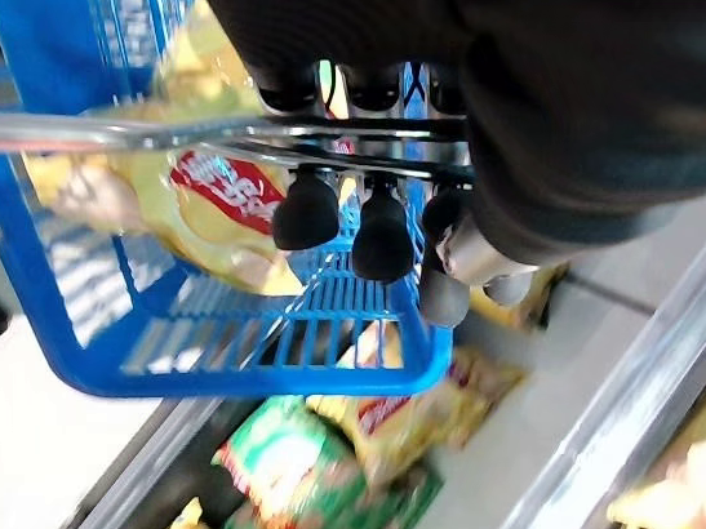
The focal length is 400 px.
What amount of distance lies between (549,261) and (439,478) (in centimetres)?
73.1

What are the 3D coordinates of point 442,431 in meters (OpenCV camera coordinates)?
(0.143, 0.268, 0.623)

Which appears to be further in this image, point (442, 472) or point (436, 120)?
point (442, 472)

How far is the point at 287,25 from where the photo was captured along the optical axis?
0.072 meters

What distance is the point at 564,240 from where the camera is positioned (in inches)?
2.71

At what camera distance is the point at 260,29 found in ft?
0.247

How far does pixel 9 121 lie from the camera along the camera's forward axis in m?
0.114

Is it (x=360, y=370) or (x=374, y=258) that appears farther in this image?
(x=360, y=370)

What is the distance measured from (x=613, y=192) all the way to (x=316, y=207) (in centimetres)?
8.3

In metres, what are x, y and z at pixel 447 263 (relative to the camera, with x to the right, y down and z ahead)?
(0.025, 0.000, 0.106)

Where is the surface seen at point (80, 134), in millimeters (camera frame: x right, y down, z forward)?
(-74, -35, 120)

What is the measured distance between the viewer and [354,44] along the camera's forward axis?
72 mm

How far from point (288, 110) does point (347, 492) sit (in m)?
0.682

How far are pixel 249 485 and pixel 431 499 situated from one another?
317mm

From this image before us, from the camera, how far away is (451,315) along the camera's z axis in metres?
0.123

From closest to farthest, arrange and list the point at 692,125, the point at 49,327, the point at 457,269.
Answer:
1. the point at 692,125
2. the point at 457,269
3. the point at 49,327

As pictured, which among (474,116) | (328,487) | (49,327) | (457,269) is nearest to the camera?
(474,116)

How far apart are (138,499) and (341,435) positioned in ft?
1.171

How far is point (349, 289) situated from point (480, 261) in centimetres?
24.6

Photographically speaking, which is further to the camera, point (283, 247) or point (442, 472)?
point (442, 472)

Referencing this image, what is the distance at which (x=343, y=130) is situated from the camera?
0.389 ft

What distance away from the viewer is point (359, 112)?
117 mm

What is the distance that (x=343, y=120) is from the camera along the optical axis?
0.119m
